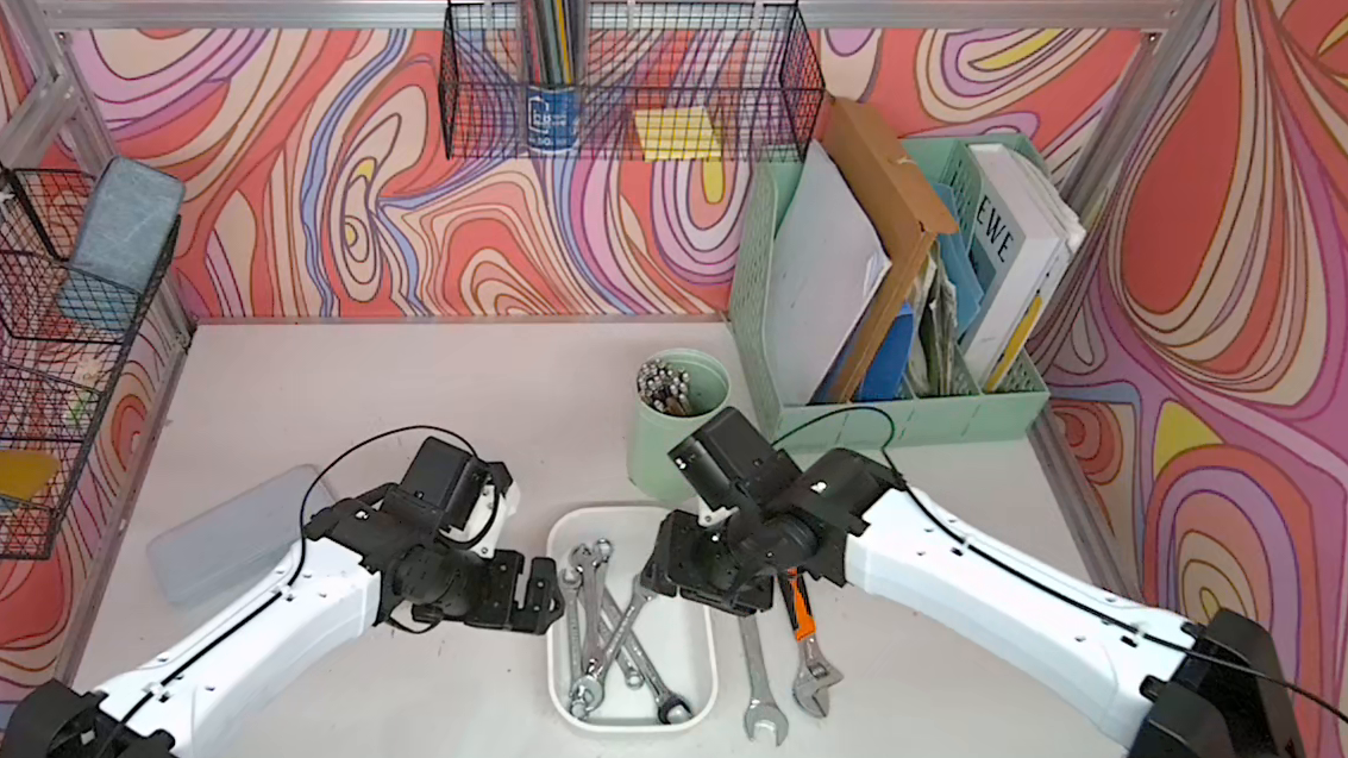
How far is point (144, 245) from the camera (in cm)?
83.1
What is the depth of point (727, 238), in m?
1.172
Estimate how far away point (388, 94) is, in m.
1.012
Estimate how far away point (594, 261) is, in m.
1.198
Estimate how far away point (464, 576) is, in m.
0.715
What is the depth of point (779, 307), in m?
1.091
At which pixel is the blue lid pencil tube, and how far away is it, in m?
(553, 58), 0.793 m
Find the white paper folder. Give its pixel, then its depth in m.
(833, 248), 0.939 m
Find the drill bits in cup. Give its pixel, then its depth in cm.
(665, 388), 93.0 cm
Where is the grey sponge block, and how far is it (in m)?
(129, 237), 0.826 m
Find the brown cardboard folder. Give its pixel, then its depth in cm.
(902, 205), 86.5 cm
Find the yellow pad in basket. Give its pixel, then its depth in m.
(14, 473), 0.685 m
